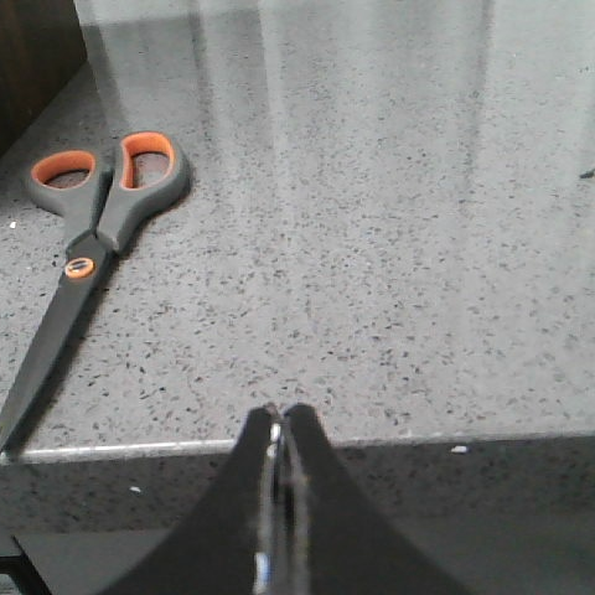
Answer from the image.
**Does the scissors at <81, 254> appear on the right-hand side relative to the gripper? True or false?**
false

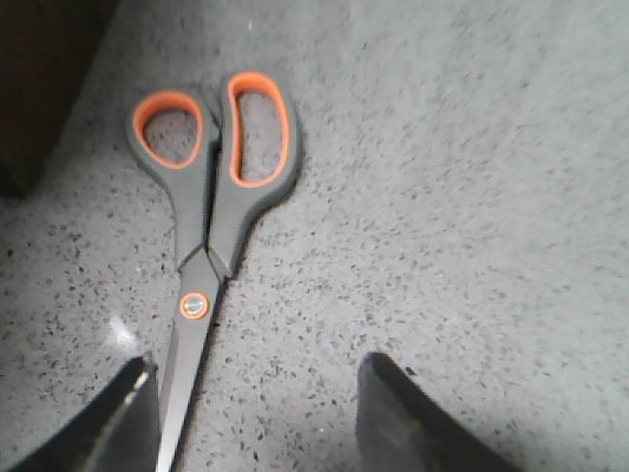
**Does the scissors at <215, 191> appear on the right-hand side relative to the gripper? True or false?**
false

